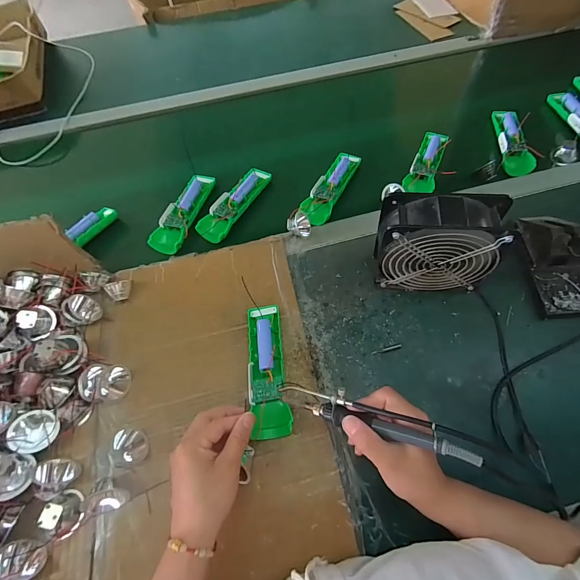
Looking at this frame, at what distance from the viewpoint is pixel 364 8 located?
0.75 m

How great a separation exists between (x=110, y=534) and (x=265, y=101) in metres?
0.81

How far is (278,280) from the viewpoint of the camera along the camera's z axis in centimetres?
49.3

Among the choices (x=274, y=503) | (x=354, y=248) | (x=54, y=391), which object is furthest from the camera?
(x=354, y=248)

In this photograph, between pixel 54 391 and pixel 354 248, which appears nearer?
pixel 54 391

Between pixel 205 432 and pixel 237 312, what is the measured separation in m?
0.17

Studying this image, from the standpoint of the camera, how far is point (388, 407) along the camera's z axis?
1.041ft

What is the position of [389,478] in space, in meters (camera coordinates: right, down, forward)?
(0.090, 0.168, 0.304)

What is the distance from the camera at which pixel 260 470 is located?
389 mm

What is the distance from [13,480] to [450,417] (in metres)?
0.48

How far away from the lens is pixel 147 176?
2.644 feet

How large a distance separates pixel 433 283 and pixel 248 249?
10.83 inches

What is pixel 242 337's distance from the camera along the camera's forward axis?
461mm

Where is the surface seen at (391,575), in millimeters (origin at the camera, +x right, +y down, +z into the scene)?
(76, 211, 256)

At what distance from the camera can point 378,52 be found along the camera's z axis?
2.192 feet

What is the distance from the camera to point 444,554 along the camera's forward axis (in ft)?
0.88

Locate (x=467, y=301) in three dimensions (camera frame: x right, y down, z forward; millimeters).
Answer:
(245, 16, 444)

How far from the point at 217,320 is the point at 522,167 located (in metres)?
0.52

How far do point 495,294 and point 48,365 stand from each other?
0.56 m

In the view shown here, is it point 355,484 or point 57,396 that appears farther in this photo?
point 57,396

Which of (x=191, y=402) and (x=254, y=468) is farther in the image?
(x=191, y=402)

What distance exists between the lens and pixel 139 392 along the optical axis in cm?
44.9

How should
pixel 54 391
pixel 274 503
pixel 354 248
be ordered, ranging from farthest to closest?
pixel 354 248 > pixel 54 391 > pixel 274 503
